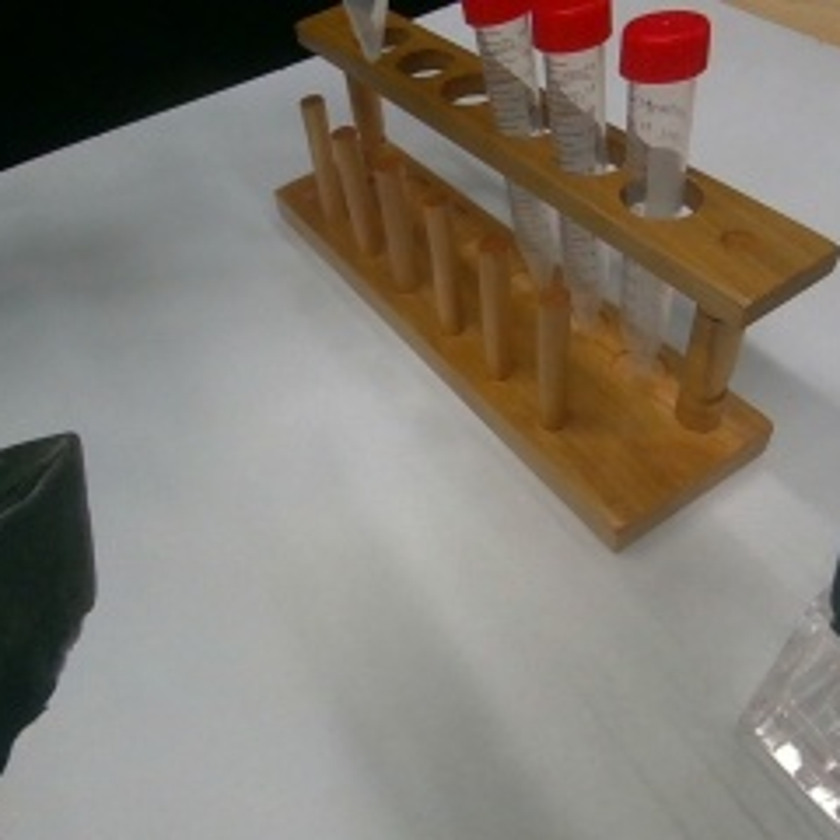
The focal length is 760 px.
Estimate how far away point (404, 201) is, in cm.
27.8
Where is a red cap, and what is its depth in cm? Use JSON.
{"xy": [666, 36], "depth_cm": 18.1}
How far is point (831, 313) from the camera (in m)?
0.294
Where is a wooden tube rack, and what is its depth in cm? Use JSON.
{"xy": [628, 439], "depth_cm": 25.0}
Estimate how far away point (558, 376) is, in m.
0.237
